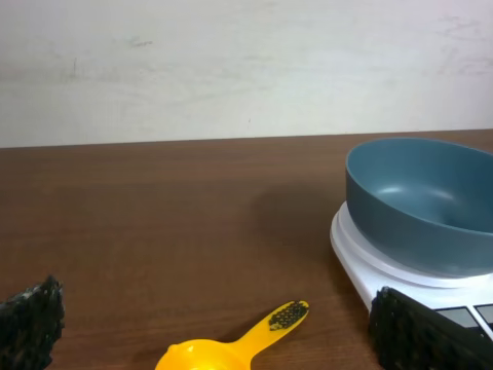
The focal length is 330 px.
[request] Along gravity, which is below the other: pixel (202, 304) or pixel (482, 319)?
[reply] pixel (202, 304)
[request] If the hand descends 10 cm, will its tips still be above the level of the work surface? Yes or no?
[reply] Yes.
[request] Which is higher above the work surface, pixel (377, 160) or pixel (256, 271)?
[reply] pixel (377, 160)
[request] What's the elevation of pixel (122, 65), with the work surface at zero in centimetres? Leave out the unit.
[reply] 13.6
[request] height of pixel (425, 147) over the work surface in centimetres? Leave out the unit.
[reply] 9.8
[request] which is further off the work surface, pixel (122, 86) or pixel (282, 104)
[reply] pixel (122, 86)
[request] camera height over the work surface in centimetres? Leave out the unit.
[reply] 24.7
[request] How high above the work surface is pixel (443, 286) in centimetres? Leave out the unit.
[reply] 3.2
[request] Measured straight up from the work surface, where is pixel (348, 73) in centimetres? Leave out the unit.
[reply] 11.6
